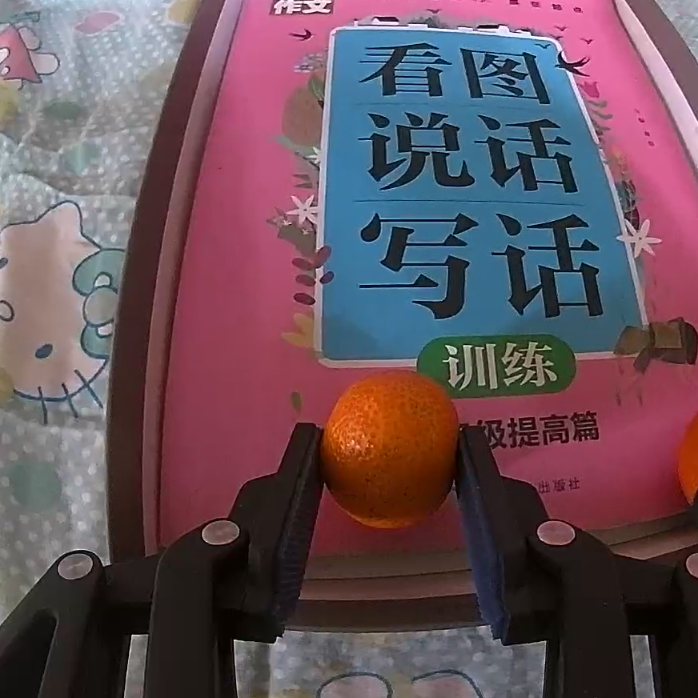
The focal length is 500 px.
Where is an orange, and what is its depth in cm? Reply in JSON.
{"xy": [391, 427], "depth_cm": 10.5}
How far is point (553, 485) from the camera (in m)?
0.140
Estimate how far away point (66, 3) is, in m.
0.222
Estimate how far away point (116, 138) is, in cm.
18.5
